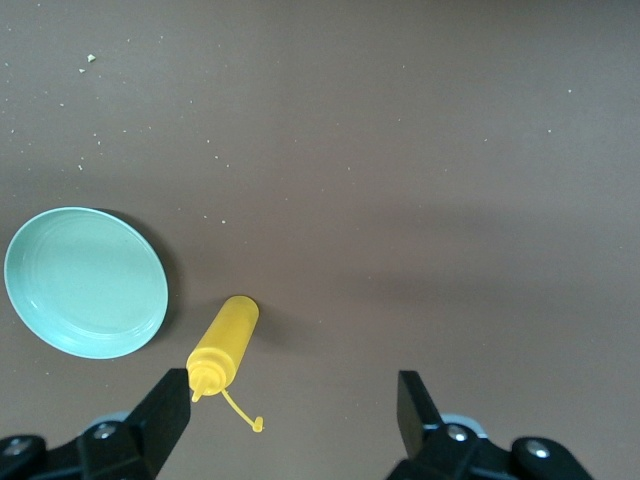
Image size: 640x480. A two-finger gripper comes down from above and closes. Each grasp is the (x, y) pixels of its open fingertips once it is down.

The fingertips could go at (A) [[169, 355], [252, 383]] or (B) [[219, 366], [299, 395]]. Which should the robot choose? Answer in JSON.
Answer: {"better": "A", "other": "finger_hits_object"}

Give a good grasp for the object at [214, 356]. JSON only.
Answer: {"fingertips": [[180, 356], [244, 369]]}

